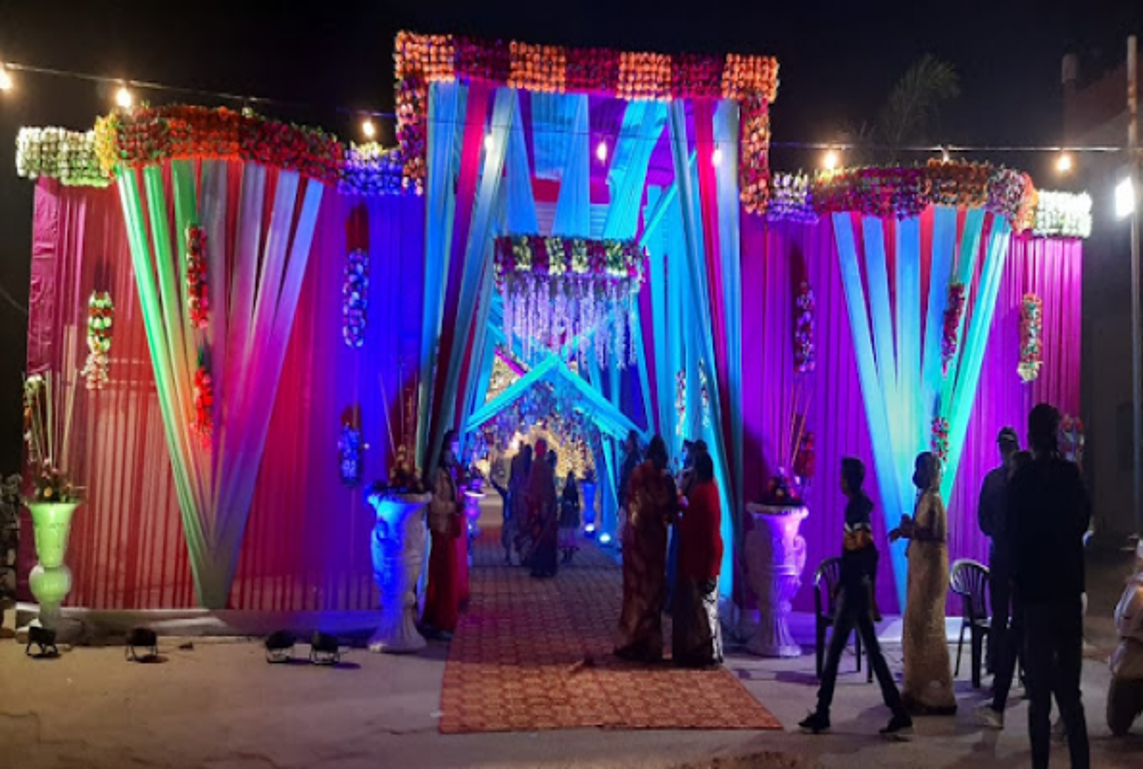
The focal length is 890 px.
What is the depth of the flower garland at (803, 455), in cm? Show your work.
Endpoints: (806, 430), (803, 479)
Physical size ≈ 38.0 cm
Size in the image = √((806 − 803)² + (479 − 430)²) = 49 px
Distance = focal length × physical size / size in the image = 890 × 38.0 / 49 = 690.2 cm
